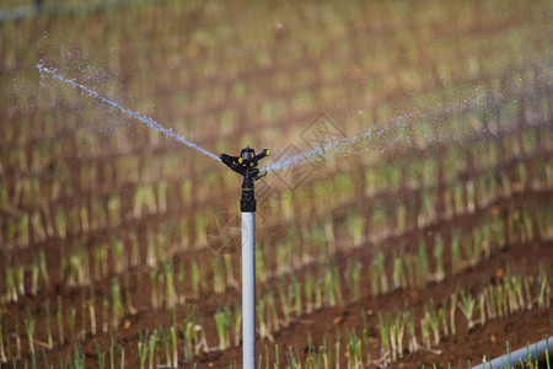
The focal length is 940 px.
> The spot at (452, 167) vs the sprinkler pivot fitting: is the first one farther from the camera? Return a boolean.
True
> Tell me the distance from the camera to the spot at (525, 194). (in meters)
2.64 metres
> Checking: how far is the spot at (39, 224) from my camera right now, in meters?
2.59 metres
